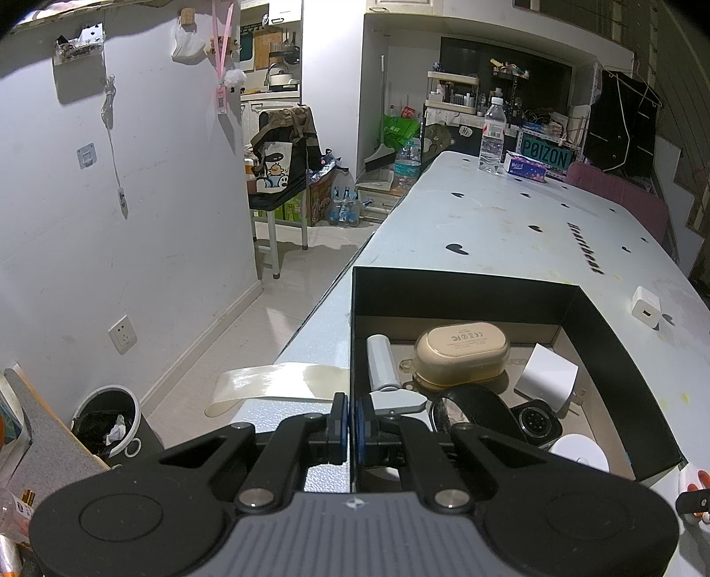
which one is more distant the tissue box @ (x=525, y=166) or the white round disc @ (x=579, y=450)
The tissue box is the more distant one.

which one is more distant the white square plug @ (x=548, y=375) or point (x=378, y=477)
The white square plug @ (x=548, y=375) is the more distant one.

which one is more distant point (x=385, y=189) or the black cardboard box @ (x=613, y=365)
Point (x=385, y=189) is the more distant one.

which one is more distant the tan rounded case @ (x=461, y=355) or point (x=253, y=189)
Point (x=253, y=189) is the more distant one.

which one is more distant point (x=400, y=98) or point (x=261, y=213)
Point (x=400, y=98) is the more distant one.

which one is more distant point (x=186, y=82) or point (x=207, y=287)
Point (x=207, y=287) is the more distant one.

